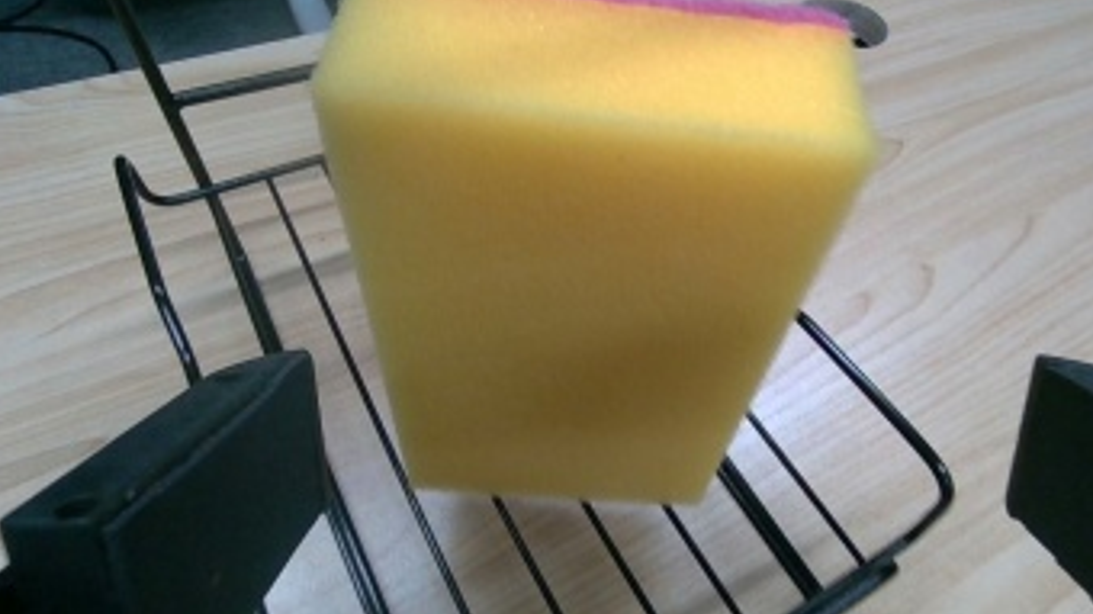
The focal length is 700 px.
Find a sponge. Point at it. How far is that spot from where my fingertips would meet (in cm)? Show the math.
Where the fingertips would meet: pixel (654, 381), depth ~ 11.4 cm
Sponge: pixel (596, 136), depth ~ 8.4 cm
Ahead = object depth - fingertip depth = 8.4 - 11.4 = -3.0 cm
Right of the fingertips ~ -0.9 cm
Down from the fingertips ~ -3.1 cm
Straight-line distance = sqrt(ahead**2 + right**2 + down**2) = sqrt((-3.0)**2 + (-0.9)**2 + (-3.1)**2) = 4.4 cm
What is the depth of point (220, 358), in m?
0.221
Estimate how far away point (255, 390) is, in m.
0.078
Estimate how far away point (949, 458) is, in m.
0.225
